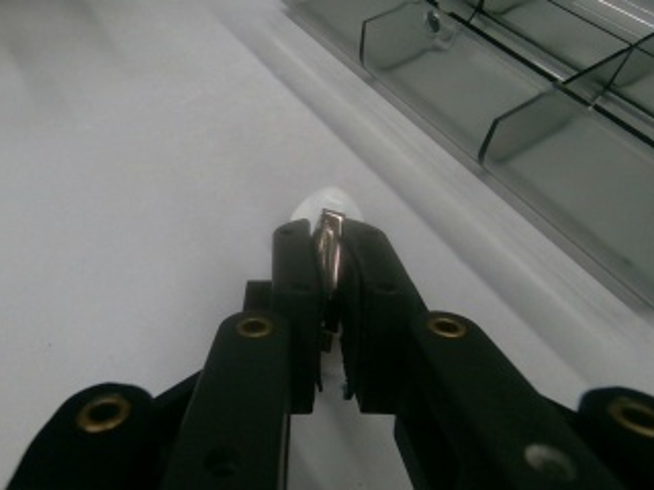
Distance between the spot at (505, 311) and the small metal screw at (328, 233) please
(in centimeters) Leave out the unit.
5.6
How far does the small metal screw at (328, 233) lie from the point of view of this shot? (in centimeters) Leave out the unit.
10.2
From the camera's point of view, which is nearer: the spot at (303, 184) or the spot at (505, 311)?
spot at (505, 311)
